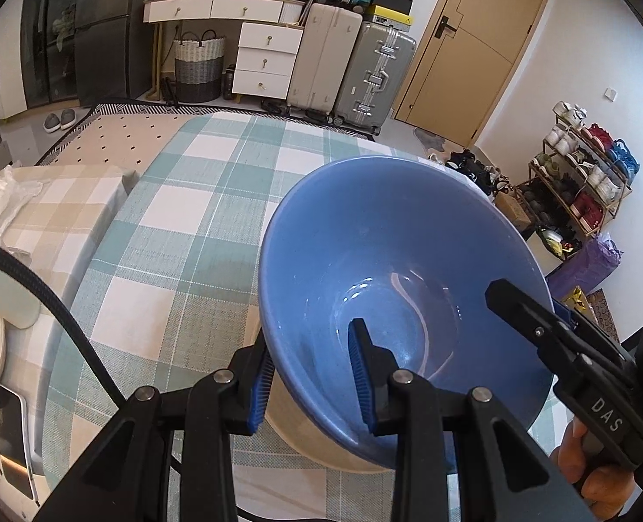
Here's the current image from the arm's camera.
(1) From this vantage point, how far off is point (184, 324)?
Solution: 27.2 cm from the camera.
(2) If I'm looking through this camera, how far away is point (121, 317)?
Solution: I'd say 24.9 cm.
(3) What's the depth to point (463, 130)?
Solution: I'd say 247.4 cm.
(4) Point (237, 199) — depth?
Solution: The camera is 41.0 cm from point (237, 199).
